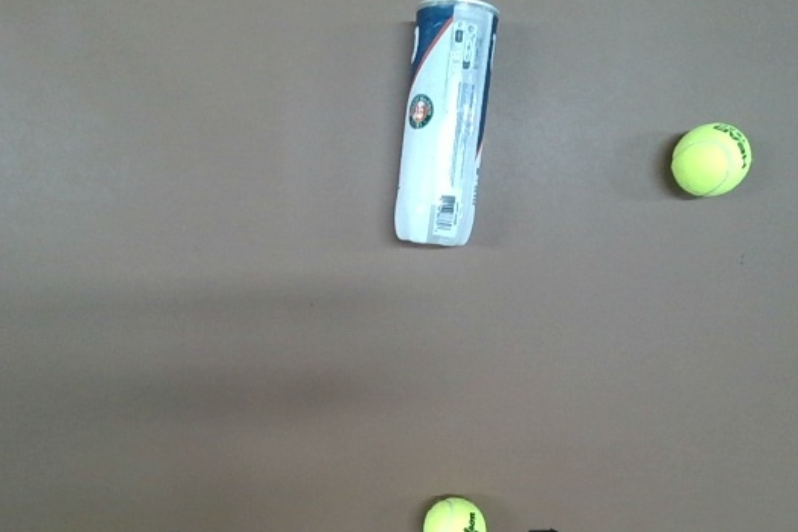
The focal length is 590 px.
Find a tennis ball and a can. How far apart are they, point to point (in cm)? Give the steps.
Tennis ball: pixel (713, 156), depth ~ 51.8 cm
Can: pixel (457, 28), depth ~ 49.4 cm
Gap in the image plane ~ 25.2 cm
Depth gap = 51.8 - 49.4 = 2.4 cm
Total distance = sqrt(gap in the image plane**2 + depth gap**2) = sqrt(25.2**2 + 2.4**2) = 25.3 cm
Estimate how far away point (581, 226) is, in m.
0.589
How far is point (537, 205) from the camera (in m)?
0.587
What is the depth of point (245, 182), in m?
0.589
